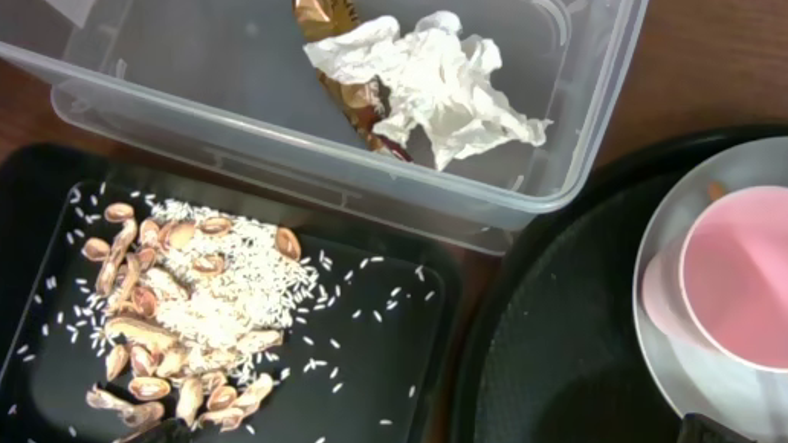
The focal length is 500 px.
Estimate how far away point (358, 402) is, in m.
0.290
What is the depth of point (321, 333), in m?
0.297
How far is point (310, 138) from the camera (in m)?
0.212
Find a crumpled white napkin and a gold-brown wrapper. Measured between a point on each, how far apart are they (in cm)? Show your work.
Crumpled white napkin: at (439, 92), depth ≈ 27.0 cm
Gold-brown wrapper: at (356, 101), depth ≈ 28.6 cm
Offset in the image plane ≈ 4.8 cm
Depth offset = 28.6 - 27.0 = 1.6 cm
Straight-line distance = √(offset in the image plane² + depth offset²) = √(4.8² + 1.6²) = 5.1 cm
